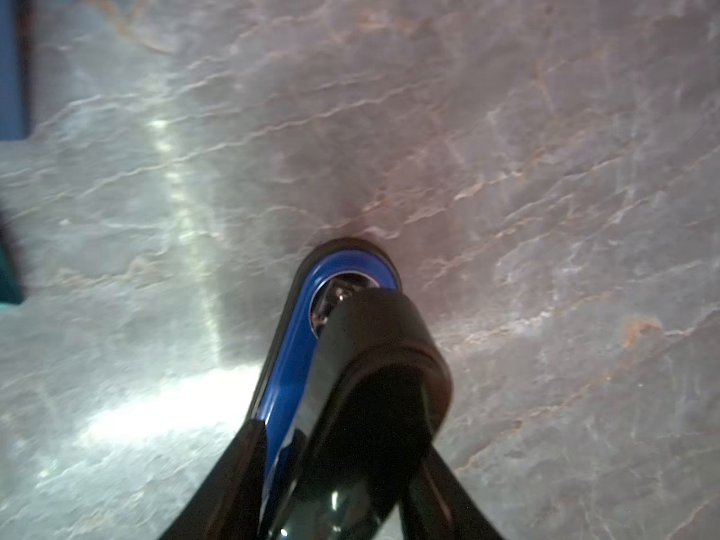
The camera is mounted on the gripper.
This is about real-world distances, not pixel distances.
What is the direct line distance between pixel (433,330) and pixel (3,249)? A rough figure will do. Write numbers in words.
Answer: Six inches
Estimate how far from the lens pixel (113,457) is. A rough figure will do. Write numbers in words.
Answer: Four inches
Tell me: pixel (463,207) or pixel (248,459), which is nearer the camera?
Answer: Pixel (248,459)
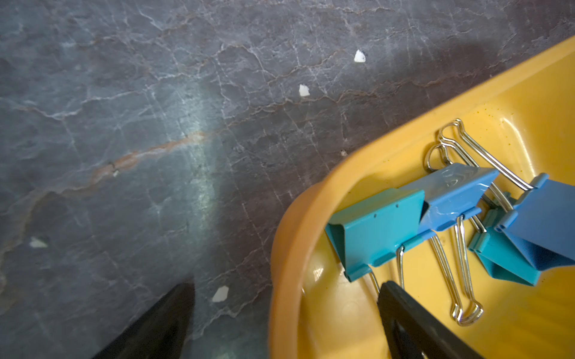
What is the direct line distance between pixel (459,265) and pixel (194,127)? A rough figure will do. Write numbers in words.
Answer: Eight inches
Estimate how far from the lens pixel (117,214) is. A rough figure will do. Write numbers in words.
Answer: Four inches
